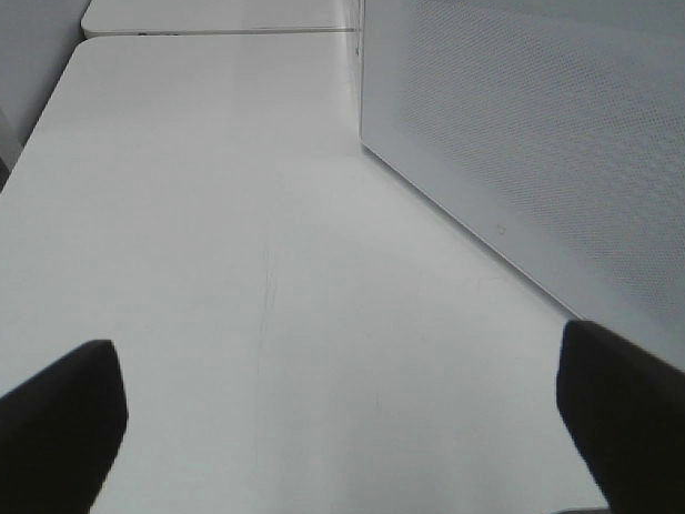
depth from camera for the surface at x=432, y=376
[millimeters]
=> 397 mm, roughly.
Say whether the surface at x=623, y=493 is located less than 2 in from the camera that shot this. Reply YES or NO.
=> NO
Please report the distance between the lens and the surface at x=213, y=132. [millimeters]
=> The depth is 579 mm.
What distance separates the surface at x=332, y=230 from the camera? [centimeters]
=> About 48.8 cm.
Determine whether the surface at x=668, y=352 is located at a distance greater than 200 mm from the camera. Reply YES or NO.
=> YES
